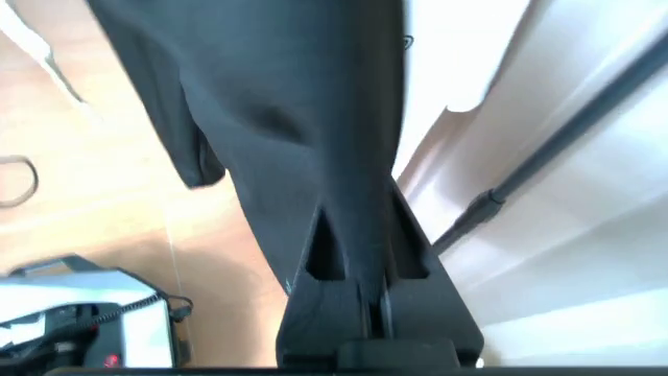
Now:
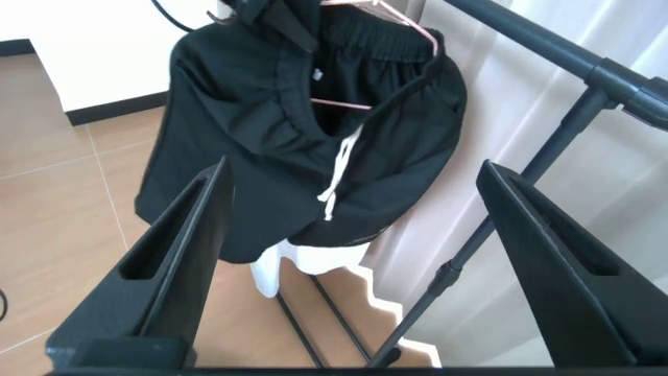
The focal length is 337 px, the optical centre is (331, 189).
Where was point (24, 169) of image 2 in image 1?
[61, 54]
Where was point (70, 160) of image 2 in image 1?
[105, 51]
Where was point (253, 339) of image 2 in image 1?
[262, 255]
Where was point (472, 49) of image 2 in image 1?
out of view
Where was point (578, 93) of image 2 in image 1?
out of view
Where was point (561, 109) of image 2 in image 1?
out of view
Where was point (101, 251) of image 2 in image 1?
[127, 145]
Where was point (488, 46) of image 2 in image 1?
out of view
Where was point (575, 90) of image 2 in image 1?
out of view
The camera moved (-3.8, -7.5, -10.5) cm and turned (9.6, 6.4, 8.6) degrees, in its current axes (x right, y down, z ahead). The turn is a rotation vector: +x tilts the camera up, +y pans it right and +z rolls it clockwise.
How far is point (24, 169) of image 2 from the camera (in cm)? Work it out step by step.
Same point in image 1: (61, 54)
Lens distortion: small
Without the rotation = (61, 54) rotated by (-9.6, -6.4, -8.6) degrees = (-7, 152)
Disparity in x = -7 - 24 = -31 px
Pixels from centre = -7 - 331 = -338 px
Depth = (focal length × move right - pixels from centre × move ahead) / disparity = (337 × (-3.8) - (-338) × (-10.5)) / (-31) = (-1280.6 - 3549) / (-31) = -4829.6 / (-31) = 155.8 cm
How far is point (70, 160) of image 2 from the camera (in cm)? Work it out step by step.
Same point in image 1: (105, 51)
Lens distortion: small
Without the rotation = (105, 51) rotated by (-9.6, -6.4, -8.6) degrees = (43, 143)
Disparity in x = 43 - 70 = -27 px
Pixels from centre = 43 - 331 = -288 px
Depth = (focal length × move right - pixels from centre × move ahead) / disparity = (337 × (-3.8) - (-288) × (-10.5)) / (-27) = (-1280.6 - 3024) / (-27) = -4304.6 / (-27) = 159.4 cm
